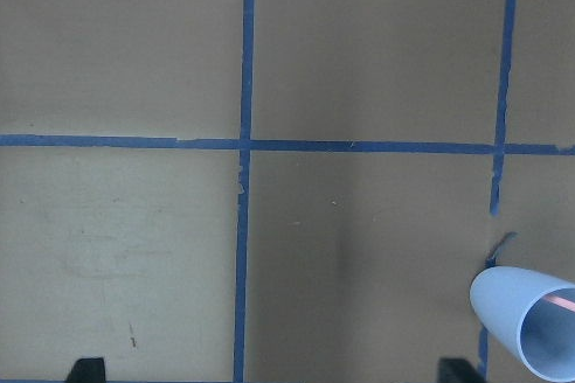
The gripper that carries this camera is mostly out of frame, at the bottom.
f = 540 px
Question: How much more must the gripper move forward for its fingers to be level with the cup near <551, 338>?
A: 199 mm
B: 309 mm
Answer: B

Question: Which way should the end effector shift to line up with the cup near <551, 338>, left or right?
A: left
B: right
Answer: B

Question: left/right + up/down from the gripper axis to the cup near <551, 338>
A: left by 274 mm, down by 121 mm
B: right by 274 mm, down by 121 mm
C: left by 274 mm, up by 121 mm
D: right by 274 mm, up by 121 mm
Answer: B

